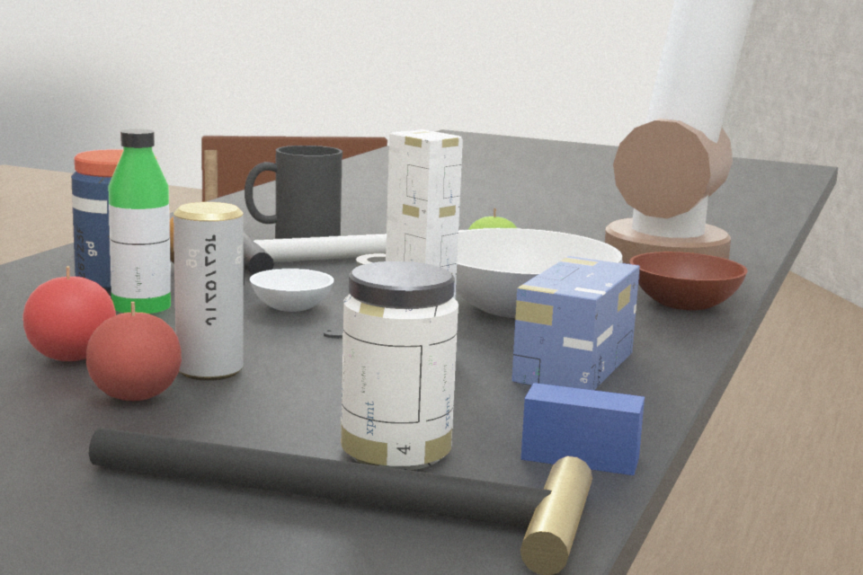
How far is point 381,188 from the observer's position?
1.786m

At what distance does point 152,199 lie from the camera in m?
1.114

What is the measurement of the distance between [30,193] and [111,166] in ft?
17.736

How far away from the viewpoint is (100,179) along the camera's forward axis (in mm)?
1174

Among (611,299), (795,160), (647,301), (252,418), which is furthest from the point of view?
(795,160)

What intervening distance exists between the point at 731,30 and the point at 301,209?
1.677ft

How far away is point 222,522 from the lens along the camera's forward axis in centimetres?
73.4

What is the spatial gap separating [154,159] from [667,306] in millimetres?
518

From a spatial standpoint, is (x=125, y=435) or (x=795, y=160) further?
(x=795, y=160)

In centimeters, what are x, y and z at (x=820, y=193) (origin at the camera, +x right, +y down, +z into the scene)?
(59.5, -14.4, 188.5)

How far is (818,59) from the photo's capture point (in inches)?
199.16

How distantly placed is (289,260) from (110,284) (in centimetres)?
21.3

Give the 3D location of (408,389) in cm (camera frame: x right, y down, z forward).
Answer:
(-1.5, 6.6, 79.6)

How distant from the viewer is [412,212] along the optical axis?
1011 millimetres

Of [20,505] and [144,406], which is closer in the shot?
[20,505]

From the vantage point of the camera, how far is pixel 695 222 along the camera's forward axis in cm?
138.2

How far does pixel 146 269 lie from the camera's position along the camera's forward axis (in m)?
1.128
